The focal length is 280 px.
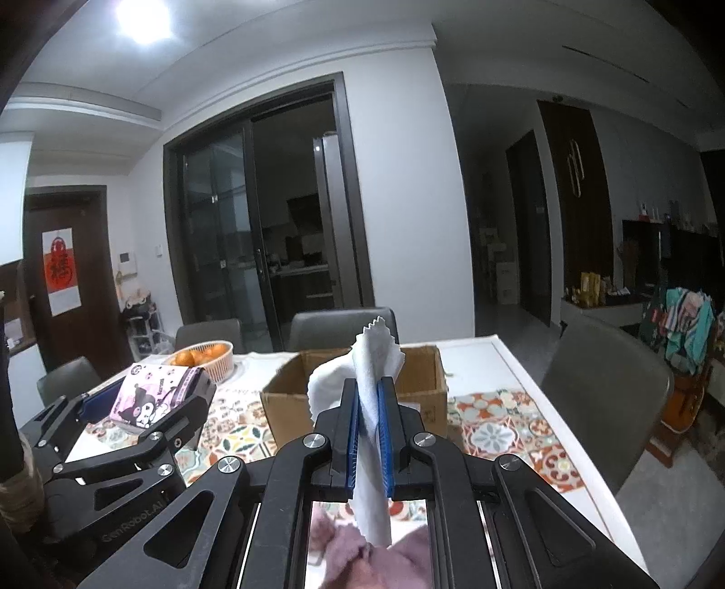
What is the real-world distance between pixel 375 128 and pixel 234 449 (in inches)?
64.11

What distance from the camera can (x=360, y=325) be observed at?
2.855 ft

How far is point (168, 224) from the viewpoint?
1.703 meters

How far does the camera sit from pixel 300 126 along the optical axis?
1.867 metres

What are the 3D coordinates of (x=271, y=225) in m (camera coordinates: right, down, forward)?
(-1.377, -1.251, 3.750)

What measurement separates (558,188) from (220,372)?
2.725 metres

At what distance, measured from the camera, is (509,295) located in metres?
3.327

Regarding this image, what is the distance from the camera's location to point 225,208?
1726mm

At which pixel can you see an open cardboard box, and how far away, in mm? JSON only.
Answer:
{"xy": [287, 414], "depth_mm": 321}

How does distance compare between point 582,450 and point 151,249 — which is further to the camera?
point 151,249

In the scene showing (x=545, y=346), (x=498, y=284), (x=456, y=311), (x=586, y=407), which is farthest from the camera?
(x=498, y=284)

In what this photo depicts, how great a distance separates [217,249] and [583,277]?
9.781 feet

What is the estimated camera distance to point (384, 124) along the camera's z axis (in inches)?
52.89

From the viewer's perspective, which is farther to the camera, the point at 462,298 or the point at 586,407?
the point at 462,298

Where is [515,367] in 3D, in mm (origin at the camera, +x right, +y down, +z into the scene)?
(342, 127, 570)

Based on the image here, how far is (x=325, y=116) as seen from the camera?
176.0 cm

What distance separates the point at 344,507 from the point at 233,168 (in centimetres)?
206.7

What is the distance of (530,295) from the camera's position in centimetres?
297.0
